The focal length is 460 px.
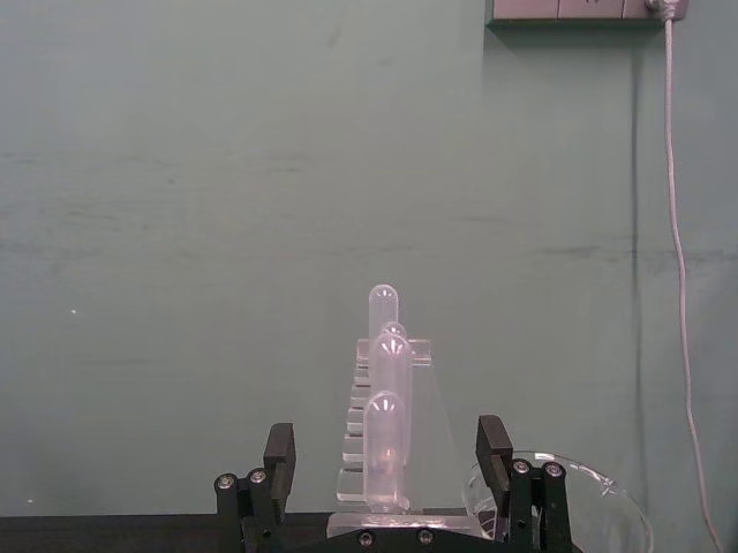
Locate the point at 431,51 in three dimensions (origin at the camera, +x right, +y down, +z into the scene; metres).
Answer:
(0.089, -0.312, 0.621)

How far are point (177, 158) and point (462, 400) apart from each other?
0.58 metres

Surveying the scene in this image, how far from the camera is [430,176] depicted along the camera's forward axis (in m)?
0.66

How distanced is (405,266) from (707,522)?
2.352ft

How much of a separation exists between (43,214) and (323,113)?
0.44 meters

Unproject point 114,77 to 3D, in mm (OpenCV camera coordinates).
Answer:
(-346, -275, 618)

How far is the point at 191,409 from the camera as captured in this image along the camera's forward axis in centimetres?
76.1

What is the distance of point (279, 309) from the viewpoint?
2.324ft

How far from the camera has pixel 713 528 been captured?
82.0cm

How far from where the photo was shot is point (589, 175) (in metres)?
0.66

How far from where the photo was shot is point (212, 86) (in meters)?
0.62

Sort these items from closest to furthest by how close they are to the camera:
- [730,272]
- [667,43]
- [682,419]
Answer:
1. [667,43]
2. [730,272]
3. [682,419]

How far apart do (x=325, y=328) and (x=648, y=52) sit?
0.61 meters

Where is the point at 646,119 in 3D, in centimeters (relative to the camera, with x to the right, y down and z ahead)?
(40.2, -22.9, 64.8)

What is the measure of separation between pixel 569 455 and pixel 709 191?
479 mm

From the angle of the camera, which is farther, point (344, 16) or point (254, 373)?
point (254, 373)

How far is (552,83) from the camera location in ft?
2.08

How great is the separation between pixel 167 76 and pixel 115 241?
0.25 m

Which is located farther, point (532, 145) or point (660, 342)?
point (660, 342)

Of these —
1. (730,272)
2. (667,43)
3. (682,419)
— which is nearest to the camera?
(667,43)

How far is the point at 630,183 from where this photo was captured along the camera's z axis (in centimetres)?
66.8

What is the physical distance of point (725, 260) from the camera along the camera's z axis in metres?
0.69
